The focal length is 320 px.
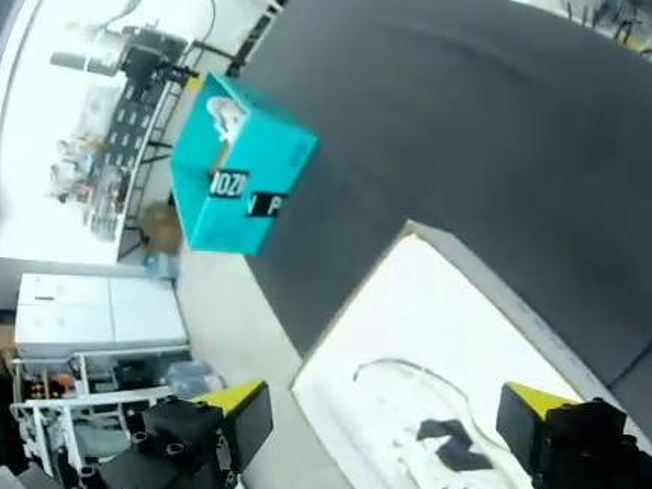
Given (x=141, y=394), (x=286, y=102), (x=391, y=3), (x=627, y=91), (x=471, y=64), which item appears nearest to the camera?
(x=627, y=91)

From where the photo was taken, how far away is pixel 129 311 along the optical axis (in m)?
2.711

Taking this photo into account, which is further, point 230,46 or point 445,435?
point 230,46

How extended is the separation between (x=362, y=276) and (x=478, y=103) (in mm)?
298

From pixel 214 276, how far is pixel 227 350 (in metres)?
0.631

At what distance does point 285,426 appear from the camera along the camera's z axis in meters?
1.778

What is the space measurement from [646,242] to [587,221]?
0.074m

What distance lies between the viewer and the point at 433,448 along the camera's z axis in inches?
10.80

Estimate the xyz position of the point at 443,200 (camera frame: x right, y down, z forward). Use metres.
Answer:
(0.149, -0.058, 0.387)

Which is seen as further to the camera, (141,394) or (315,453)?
(141,394)

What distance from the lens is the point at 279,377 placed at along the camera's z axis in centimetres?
185.0

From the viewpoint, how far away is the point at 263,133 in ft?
1.672

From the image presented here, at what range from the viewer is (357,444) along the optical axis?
377mm

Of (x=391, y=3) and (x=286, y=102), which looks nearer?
(x=391, y=3)

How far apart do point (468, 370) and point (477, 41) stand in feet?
1.526

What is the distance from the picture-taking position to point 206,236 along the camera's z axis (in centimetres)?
58.3

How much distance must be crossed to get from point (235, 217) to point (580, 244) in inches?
21.75

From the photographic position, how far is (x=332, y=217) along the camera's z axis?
0.529 metres

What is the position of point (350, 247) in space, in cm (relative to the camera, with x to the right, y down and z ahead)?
(3.7, 0.5, 49.2)

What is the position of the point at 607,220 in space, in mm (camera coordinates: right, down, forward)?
(290, -32, 238)

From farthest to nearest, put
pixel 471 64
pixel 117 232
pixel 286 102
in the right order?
pixel 117 232
pixel 286 102
pixel 471 64

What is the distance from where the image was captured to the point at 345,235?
501mm

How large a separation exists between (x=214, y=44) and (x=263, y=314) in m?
2.564
